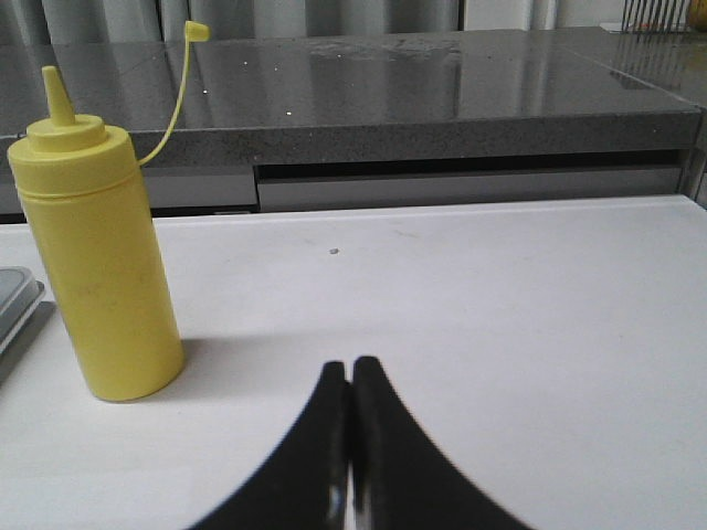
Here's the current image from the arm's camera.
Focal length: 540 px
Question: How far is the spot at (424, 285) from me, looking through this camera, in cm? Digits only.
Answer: 45.6

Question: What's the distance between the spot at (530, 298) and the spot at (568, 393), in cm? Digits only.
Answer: 10.6

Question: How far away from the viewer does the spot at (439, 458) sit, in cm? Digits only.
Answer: 7.7

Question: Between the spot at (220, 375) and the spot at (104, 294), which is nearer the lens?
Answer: spot at (104, 294)

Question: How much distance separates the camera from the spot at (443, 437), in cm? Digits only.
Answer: 31.6

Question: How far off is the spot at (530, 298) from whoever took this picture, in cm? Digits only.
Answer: 43.5

